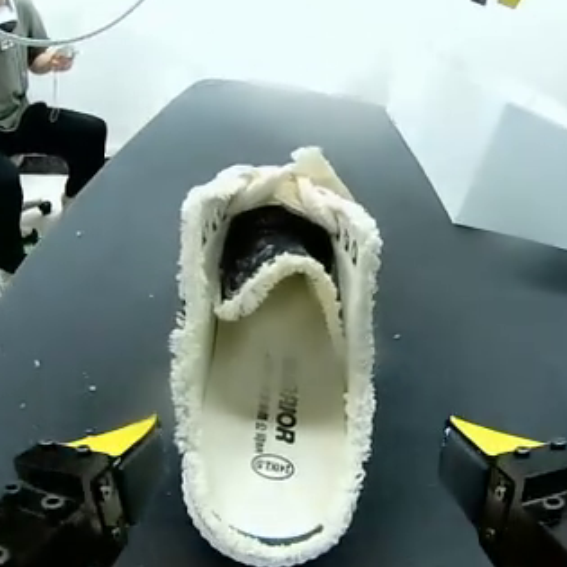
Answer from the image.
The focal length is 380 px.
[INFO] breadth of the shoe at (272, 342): 7 centimetres
